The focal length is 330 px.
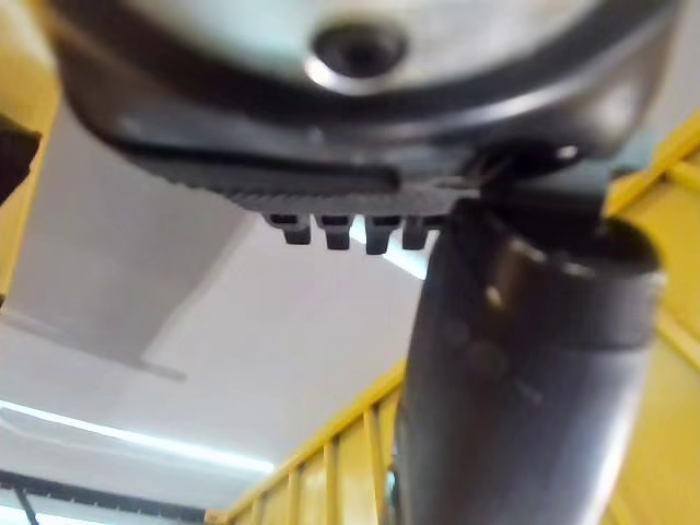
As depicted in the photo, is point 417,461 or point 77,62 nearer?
point 77,62

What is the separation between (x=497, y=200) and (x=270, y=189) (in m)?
0.040

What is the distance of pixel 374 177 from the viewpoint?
0.056 metres

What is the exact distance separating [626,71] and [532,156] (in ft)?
0.046

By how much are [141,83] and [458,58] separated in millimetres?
44

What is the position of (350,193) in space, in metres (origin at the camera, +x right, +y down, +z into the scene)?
(-0.003, -0.017, 0.062)

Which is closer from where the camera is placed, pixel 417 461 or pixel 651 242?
pixel 651 242

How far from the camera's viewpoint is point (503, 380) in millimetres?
50

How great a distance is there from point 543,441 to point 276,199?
0.063 meters

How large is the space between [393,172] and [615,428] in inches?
1.95

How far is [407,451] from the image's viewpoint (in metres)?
0.072

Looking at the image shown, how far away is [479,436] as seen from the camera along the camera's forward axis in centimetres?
5.4

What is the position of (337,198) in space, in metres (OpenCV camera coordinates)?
(-0.006, -0.017, 0.066)

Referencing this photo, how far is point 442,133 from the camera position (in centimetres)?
4.8

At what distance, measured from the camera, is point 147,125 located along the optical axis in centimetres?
4.9

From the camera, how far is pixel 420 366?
2.57 inches

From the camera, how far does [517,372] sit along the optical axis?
0.048m

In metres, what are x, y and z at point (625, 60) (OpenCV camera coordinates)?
(0.032, -0.027, 0.039)

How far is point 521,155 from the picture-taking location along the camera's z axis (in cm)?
5.0
